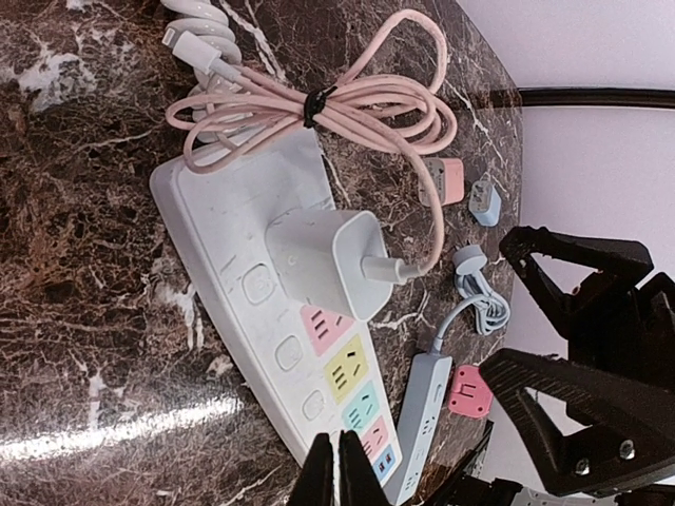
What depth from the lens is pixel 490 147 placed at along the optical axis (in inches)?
17.89

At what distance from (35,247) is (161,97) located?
83 mm

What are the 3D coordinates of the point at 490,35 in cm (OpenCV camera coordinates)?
(25.5, -34.3, 45.7)

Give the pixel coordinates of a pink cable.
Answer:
(348,104)

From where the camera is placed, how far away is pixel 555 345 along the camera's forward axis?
0.621 metres

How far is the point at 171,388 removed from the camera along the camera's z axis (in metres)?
0.158

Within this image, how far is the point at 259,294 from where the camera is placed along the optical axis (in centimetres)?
15.6

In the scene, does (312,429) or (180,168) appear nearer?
(180,168)

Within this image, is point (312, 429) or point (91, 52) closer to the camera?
point (91, 52)

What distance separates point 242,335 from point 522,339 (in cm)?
69.5

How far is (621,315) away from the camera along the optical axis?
142mm

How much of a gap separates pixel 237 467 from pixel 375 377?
109 mm

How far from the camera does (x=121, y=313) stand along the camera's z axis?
137 mm

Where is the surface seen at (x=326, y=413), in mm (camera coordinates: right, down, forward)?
(-1, 95, 200)

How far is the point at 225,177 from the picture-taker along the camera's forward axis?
5.32 inches

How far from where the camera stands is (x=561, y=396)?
0.093 metres

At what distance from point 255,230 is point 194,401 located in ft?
0.315
